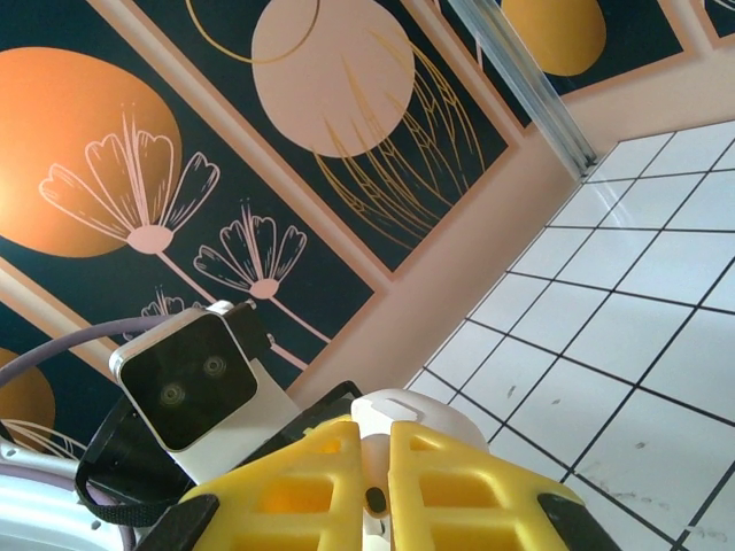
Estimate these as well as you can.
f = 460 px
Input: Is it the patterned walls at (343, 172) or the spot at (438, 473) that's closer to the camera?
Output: spot at (438, 473)
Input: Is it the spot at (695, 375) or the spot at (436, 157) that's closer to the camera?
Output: spot at (695, 375)
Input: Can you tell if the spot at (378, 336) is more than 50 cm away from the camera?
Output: Yes
